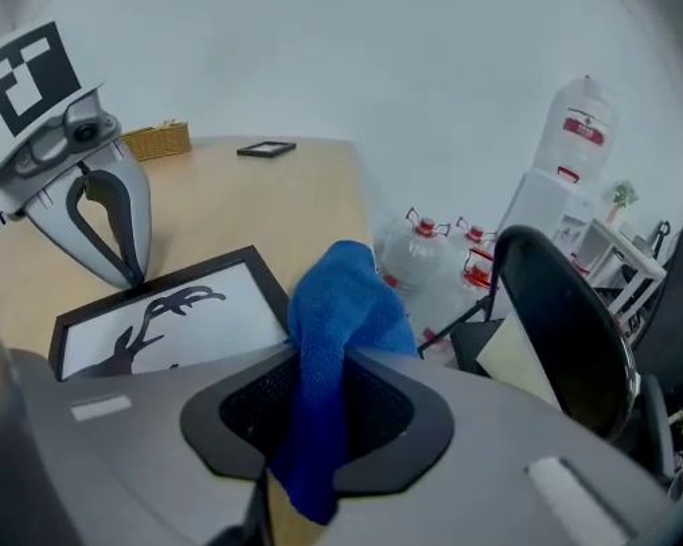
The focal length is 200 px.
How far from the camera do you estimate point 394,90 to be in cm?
57.9

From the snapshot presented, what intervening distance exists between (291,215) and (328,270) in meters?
0.168

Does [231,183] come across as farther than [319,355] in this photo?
Yes

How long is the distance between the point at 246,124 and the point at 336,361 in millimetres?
935

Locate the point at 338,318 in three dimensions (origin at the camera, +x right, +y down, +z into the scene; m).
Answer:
(-0.002, 0.023, 0.102)

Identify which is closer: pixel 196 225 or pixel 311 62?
pixel 196 225

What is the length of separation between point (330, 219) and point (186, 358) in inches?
8.40

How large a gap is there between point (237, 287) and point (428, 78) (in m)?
0.931

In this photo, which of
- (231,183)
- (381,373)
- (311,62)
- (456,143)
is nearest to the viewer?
(381,373)

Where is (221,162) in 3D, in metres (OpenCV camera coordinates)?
(-0.301, -0.274, 0.410)

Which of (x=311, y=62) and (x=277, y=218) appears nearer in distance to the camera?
(x=277, y=218)

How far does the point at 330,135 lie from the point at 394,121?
266mm

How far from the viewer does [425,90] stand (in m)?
0.572

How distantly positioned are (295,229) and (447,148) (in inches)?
33.66

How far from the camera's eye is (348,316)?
10.5 centimetres

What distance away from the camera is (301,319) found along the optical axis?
0.105m

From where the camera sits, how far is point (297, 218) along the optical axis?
0.251 metres

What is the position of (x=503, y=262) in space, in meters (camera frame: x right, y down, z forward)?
(0.389, -0.014, 0.424)

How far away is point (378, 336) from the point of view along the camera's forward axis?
0.113 meters

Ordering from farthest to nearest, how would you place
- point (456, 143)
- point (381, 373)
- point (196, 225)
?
point (456, 143), point (196, 225), point (381, 373)

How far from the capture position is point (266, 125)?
66.0 centimetres

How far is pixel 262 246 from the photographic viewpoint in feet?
0.664

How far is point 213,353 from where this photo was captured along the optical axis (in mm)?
110
